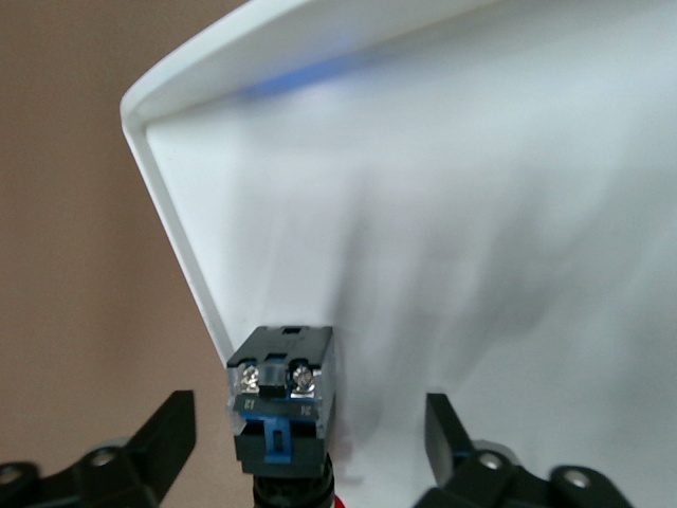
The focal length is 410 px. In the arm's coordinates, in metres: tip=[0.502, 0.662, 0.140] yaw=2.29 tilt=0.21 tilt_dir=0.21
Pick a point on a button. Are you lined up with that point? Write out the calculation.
Button: at (284, 407)
Spot straight below the gripper: (314, 404)
Offset right in the picture ≈ -0.005 m
Offset up in the picture ≈ 0.020 m
Picture right, in the arm's axes = (cos(yaw), sin(yaw)) = (cos(2.29), sin(2.29)) = (-0.659, 0.752)
Picture up, in the arm's axes = (-sin(yaw), cos(yaw)) = (-0.752, -0.659)
Move = offset right · picture right + offset up · picture up = -0.005 · (-0.659, 0.752) + 0.020 · (-0.752, -0.659) = (-0.012, -0.017) m
New position = tip + move = (0.502, 0.662) + (-0.012, -0.017) = (0.490, 0.645) m
Length of the move = √((-0.012)² + (-0.017)²) = 0.021 m
Lined up (within 0.02 m)? 0.021 ≥ 0.02, so no
